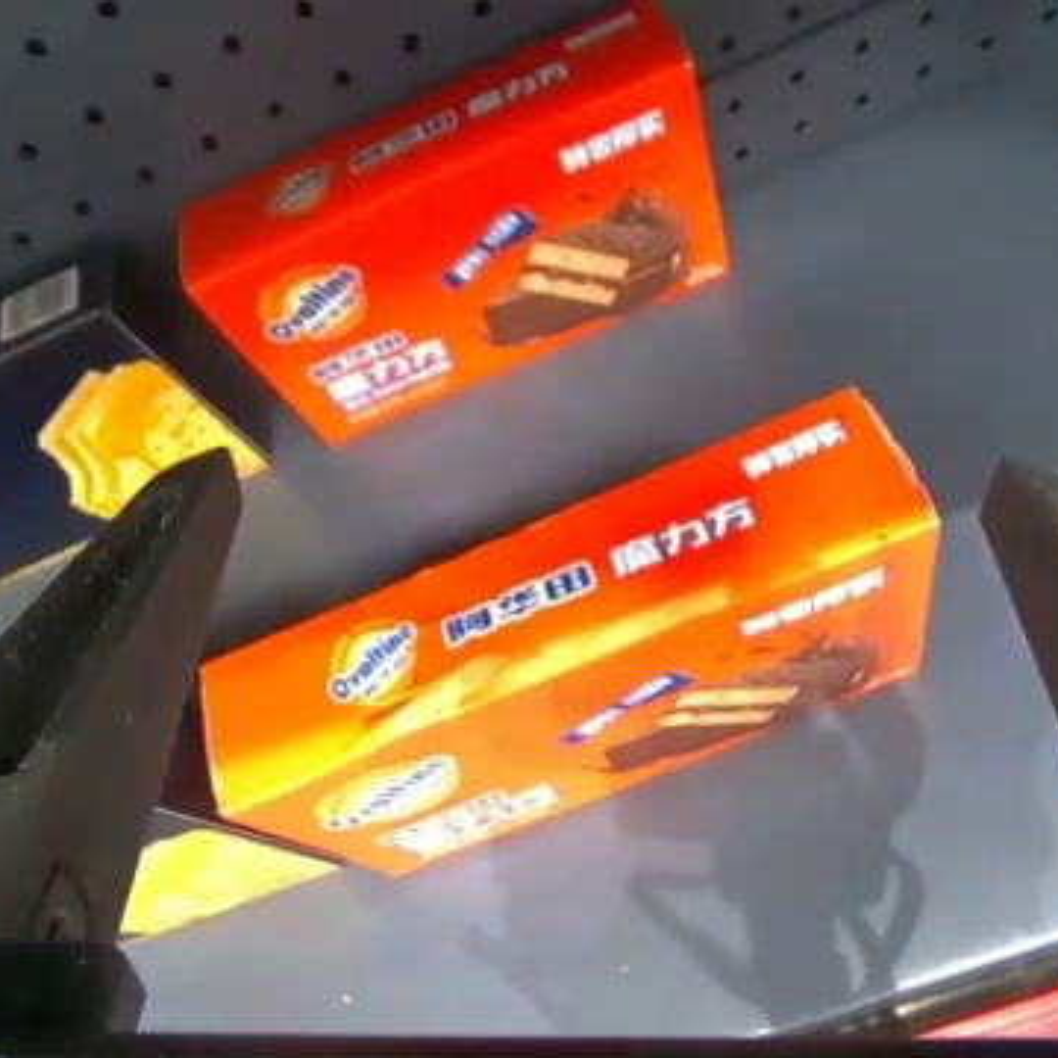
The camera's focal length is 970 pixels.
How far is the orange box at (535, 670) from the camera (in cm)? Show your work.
Real size ≈ 17.3 cm
Edges: (217, 800), (933, 509)
Size in pixels = √((933 − 217)² + (800 − 509)²) = 773 px
Distance = focal length × real size ÷ size in pixels = 970 × 17.3 ÷ 773 = 21.7 cm
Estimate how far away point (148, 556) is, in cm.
9.9
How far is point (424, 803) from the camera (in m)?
0.255
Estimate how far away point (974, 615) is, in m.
0.293
